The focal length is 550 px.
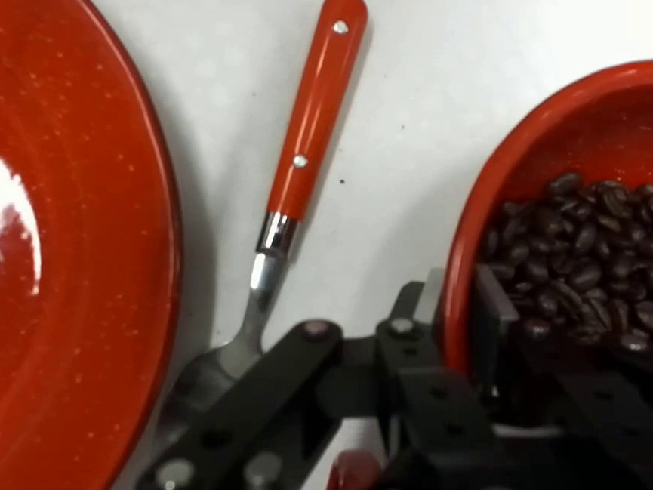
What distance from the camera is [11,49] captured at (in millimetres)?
185

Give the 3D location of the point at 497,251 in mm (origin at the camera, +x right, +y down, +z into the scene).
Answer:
(55, 2, 177)

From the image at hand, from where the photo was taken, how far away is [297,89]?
0.675ft

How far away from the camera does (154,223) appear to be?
178 mm

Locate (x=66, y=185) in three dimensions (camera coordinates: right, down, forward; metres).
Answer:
(-0.086, -0.020, 0.189)

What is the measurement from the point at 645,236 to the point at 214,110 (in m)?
0.156

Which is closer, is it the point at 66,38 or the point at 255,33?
the point at 66,38

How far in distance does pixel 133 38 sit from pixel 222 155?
0.054 metres

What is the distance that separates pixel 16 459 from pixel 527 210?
18.5cm

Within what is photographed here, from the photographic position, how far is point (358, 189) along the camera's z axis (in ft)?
0.670

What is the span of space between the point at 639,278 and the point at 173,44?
0.182 metres

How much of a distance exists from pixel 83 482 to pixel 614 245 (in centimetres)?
18.4

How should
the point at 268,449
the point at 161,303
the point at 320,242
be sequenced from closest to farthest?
the point at 268,449
the point at 161,303
the point at 320,242

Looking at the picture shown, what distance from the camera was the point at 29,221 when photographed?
0.639ft

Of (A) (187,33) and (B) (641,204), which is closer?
(B) (641,204)

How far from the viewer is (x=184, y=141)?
0.203 metres

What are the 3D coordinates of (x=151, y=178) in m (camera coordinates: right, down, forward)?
(-0.055, -0.021, 0.178)

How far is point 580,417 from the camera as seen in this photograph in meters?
0.093

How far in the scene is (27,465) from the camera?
7.14 inches

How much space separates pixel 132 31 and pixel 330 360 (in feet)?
0.502

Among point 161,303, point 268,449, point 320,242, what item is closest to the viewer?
point 268,449

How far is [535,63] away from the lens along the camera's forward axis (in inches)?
8.27
